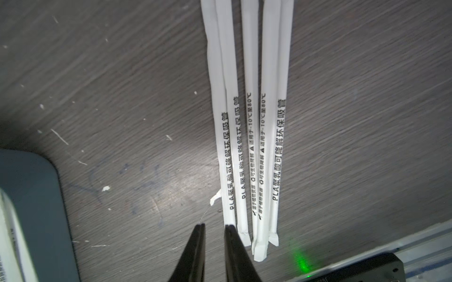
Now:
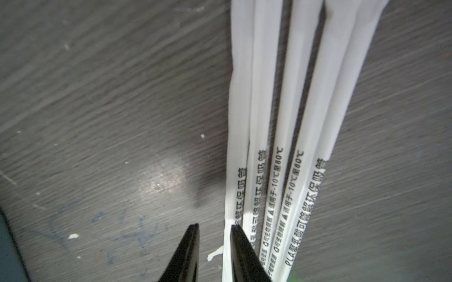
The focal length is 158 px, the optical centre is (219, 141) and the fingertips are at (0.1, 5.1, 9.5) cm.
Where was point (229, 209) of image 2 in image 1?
[220, 150]
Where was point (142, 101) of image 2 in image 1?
[153, 71]
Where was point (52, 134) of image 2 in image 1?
[95, 101]
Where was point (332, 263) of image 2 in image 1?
[314, 200]
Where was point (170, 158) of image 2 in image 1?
[174, 112]
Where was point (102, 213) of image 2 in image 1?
[127, 164]
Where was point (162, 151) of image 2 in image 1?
[168, 107]
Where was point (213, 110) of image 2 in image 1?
[200, 72]
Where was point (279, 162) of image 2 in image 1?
[250, 104]
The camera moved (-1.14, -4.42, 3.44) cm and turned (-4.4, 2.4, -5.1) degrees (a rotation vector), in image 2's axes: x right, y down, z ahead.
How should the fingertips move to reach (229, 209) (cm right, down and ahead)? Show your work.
Match in image 1: (220, 150)
Lens distortion: small
Without the rotation = (220, 150) rotated by (4.4, -2.4, 5.1) degrees = (213, 138)
Parallax in y = 138 - 209 = -71 px
Pixels from centre = 138 - 141 = -3 px
Depth = (focal length · move down - pixels from centre · move ahead) / parallax = (158 · (-4.42) - (-3) · 3.44) / (-71) = (-698.36 - (-10.32)) / (-71) = -688.04 / (-71) = 9.7 cm
Right of the camera ≈ 0.6 cm
Down from the camera ≈ 3.9 cm
From the fingertips = (right, down, depth) - fingertips = (0.6, 3.9, 9.7) - (0.1, 5.1, 9.5) = (0.5, -1.2, 0.2) cm
Between the fingers? maybe
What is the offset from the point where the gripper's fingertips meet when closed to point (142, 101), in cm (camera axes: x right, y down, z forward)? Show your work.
Match in image 1: (153, 71)
Lens distortion: small, but non-square pixels can throw off triangulation
Depth ≈ 7.8 cm
Right of the camera = (x - centre x) · depth / focal length = (142 - 219) · 7.8 / 158 = -3.8 cm
Down from the camera = (y - centre y) · depth / focal length = (101 - 141) · 7.8 / 158 = -2.0 cm
From the fingertips = (right, down, depth) - fingertips = (-3.8, -2.0, 7.8) - (0.1, 5.1, 9.5) = (-3.9, -7.1, -1.7) cm
Between the fingers? no
